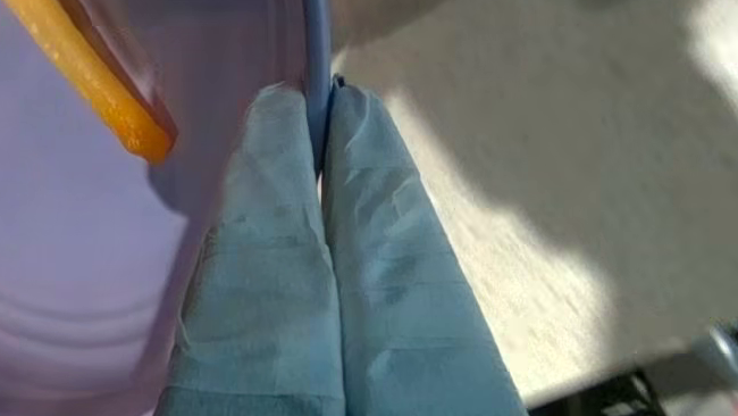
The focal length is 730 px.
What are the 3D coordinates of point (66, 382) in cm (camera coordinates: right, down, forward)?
(-7.1, 4.1, 16.5)

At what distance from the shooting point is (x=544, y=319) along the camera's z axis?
26.6 centimetres

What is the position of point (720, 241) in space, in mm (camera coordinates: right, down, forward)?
(104, 9, 242)

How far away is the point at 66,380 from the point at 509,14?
165 mm

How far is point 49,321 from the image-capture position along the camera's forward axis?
0.170 m

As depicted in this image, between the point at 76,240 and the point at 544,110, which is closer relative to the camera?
the point at 76,240

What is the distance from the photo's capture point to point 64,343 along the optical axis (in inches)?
6.64

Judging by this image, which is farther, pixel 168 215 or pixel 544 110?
pixel 544 110

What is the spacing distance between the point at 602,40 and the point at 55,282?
0.170 meters

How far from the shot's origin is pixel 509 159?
9.80 inches

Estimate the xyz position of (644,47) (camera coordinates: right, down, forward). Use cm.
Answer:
(7.9, -4.8, 22.7)

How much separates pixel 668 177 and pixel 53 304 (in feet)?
0.597

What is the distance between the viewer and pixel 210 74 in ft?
0.491

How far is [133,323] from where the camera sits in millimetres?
165

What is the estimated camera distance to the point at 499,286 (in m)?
0.265

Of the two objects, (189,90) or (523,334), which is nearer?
(189,90)

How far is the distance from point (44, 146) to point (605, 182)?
169mm

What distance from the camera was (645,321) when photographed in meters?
0.257

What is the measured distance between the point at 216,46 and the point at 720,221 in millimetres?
168

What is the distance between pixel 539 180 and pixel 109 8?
0.495 feet

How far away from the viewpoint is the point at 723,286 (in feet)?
0.810
